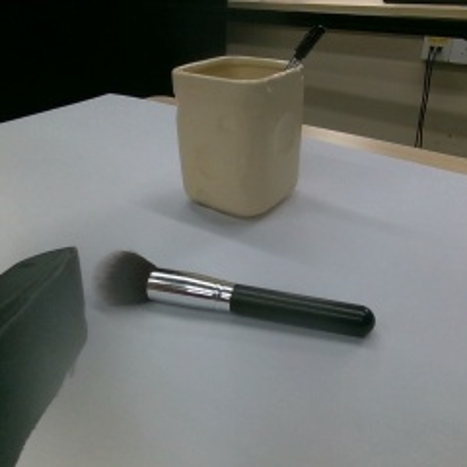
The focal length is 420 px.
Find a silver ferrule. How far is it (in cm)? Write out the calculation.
Position in the image: (178, 287)
Endpoints: (149, 283), (229, 296)
Size in the image = √((229 - 149)² + (296 - 283)²) = 81 px
Actual size ≈ 4.9 cm
Distance = focal length · actual size / size in the image = 420 · 4.9 / 81 = 25.4 cm
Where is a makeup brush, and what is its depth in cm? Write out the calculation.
Position in the image: (131, 281)
Endpoints: (97, 274), (369, 310)
Size in the image = √((369 - 97)² + (310 - 274)²) = 274 px
Actual size ≈ 16.5 cm
Distance = focal length · actual size / size in the image = 420 · 16.5 / 274 = 25.3 cm
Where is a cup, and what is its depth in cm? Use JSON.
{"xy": [238, 92], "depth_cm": 28.5}
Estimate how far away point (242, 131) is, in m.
0.30
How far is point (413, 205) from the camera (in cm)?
35.9
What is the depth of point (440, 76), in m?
1.35
